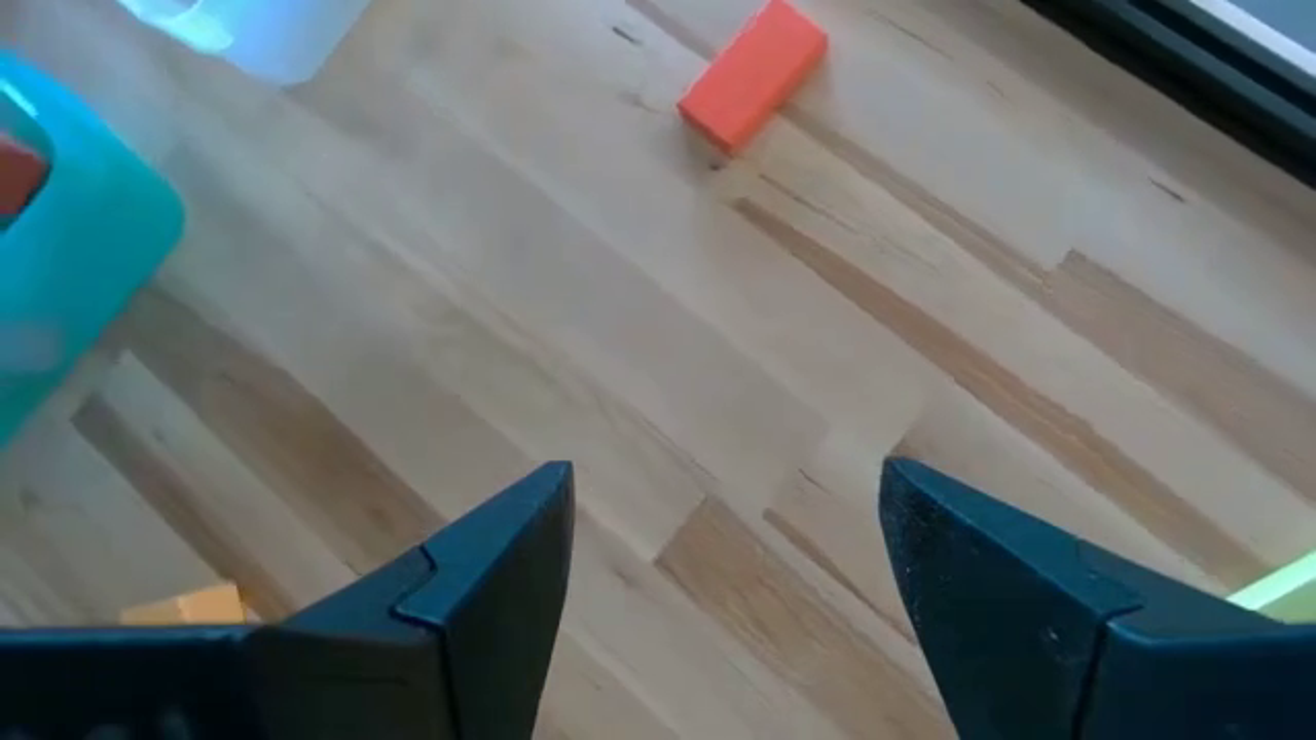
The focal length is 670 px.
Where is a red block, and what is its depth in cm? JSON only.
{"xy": [755, 72], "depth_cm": 27.0}
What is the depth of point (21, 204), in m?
0.245
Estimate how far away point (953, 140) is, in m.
0.273
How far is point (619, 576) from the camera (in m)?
0.274
